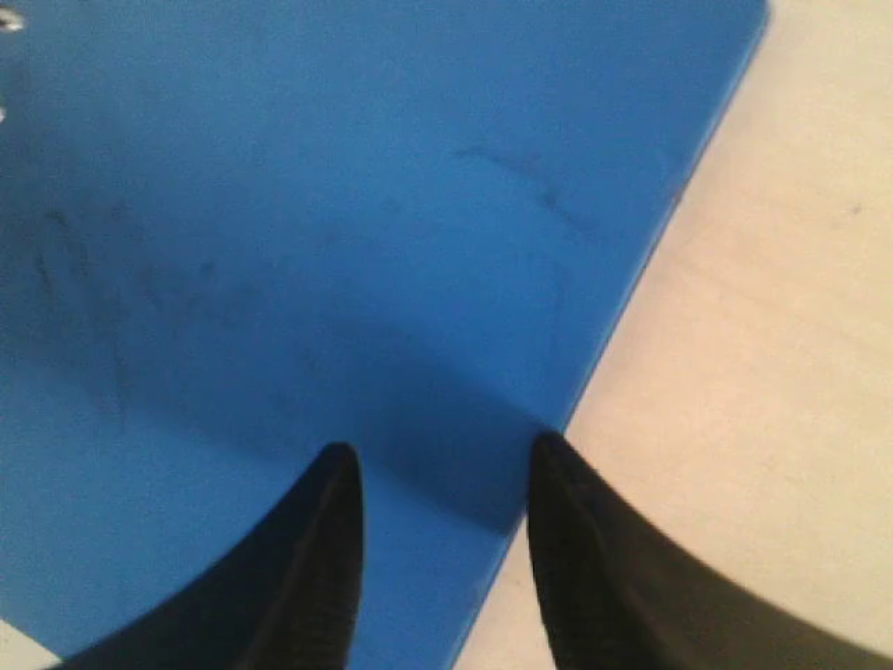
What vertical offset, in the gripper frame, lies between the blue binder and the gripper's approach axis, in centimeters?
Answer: 3.9 cm up in the tool frame.
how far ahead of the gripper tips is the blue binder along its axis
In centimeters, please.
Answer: About 4.0 cm along the axis.
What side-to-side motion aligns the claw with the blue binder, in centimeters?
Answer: That's 3.1 cm to the left.
